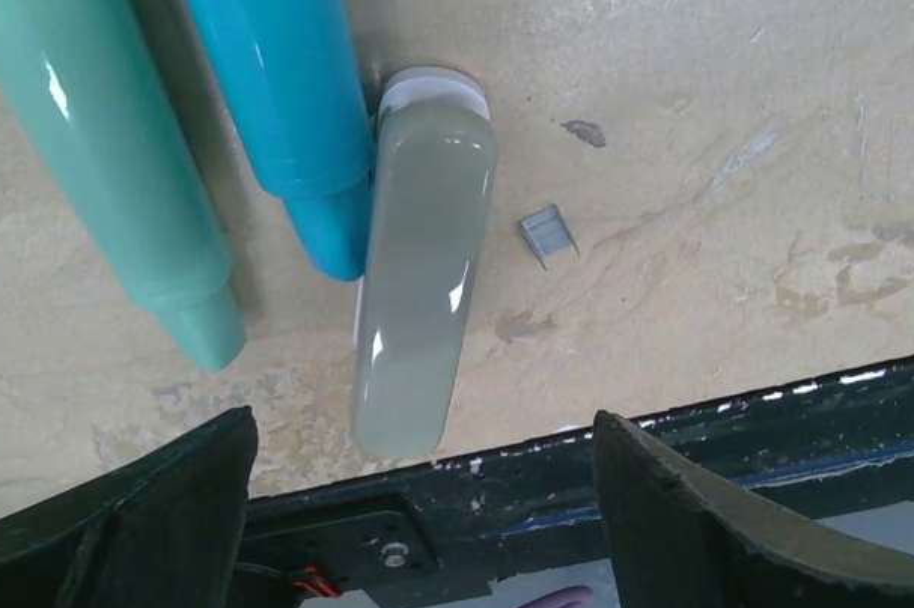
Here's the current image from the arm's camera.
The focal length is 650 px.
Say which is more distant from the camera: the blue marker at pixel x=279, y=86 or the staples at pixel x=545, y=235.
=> the staples
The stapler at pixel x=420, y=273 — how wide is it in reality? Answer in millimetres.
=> 27 millimetres
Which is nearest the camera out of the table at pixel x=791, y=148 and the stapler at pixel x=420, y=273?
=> the stapler
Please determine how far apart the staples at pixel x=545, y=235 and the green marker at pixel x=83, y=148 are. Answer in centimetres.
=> 13.1 centimetres
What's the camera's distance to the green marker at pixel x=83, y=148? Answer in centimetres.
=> 14.8 centimetres
